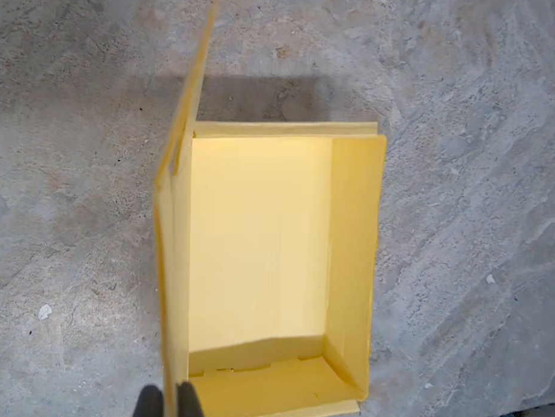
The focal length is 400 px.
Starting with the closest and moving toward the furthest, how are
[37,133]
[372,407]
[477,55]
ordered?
[37,133] < [477,55] < [372,407]

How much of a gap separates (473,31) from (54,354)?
1.079 ft

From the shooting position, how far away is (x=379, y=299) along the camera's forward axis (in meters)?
0.311

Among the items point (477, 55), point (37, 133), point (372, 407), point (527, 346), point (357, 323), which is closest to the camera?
point (37, 133)

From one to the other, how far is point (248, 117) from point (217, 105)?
21 millimetres

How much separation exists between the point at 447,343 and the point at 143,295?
223 millimetres

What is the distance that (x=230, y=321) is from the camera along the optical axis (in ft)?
0.871

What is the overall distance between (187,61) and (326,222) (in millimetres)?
128

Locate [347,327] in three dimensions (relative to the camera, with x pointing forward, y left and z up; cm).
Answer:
(27.7, -3.8, -6.8)

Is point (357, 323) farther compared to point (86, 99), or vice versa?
point (357, 323)

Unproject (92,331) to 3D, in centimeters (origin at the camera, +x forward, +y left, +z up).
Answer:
(23.3, 11.3, -7.1)

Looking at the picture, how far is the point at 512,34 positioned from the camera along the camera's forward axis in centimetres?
31.2

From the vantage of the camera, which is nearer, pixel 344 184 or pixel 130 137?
pixel 130 137

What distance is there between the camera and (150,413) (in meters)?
0.081

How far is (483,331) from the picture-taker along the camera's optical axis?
0.351 meters

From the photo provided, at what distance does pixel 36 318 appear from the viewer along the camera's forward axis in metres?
0.217

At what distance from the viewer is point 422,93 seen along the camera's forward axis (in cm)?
29.3

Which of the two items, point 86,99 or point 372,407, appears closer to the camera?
point 86,99

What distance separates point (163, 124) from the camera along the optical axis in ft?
0.745

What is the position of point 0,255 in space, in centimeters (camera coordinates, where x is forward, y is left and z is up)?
(20.2, 15.8, -2.7)

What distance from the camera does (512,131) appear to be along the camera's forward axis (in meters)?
0.327

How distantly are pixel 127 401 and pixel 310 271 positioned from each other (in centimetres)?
14.0

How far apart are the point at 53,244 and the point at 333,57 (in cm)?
20.1
